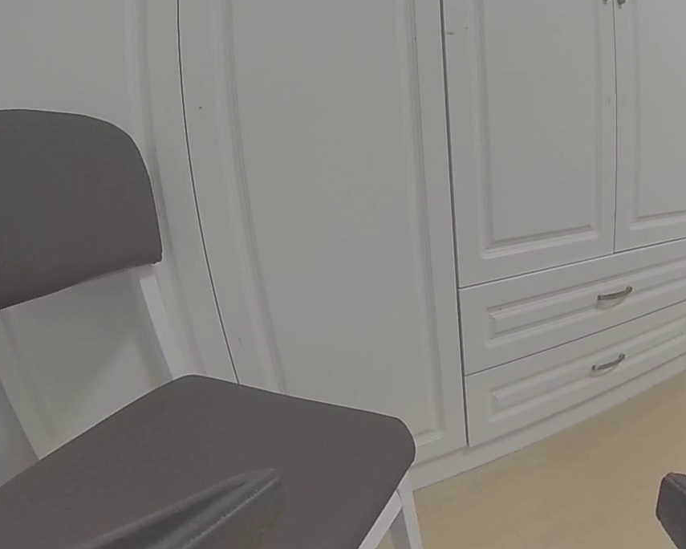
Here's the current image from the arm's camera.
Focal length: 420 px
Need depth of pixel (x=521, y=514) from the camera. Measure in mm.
704 millimeters
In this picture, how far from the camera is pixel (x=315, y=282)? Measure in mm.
675 millimeters
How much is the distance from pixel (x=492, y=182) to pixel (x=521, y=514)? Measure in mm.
658 millimeters
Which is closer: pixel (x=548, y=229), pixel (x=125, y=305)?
Pixel (x=125, y=305)
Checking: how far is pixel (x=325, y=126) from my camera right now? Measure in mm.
617 millimeters
